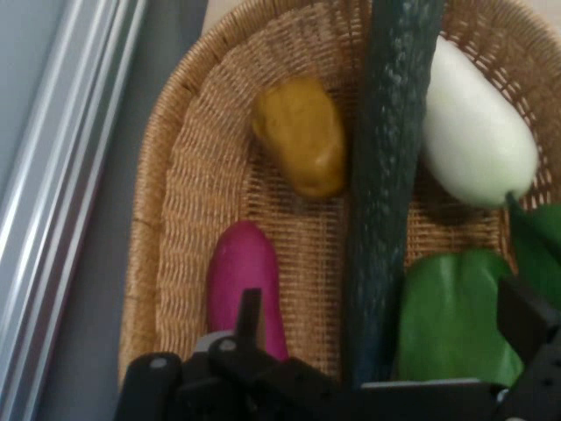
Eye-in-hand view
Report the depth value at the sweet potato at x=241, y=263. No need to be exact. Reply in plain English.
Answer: From the viewpoint of this photo, the sweet potato at x=241, y=263 is 0.33 m away.
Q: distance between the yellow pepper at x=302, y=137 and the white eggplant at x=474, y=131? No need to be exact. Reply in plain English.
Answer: The distance from the yellow pepper at x=302, y=137 to the white eggplant at x=474, y=131 is 0.10 m.
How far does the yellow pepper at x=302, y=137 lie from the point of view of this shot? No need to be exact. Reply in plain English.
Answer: The photo places the yellow pepper at x=302, y=137 at a depth of 0.33 m.
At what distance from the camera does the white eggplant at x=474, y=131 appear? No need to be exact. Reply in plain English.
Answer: The z-distance from the camera to the white eggplant at x=474, y=131 is 0.30 m.
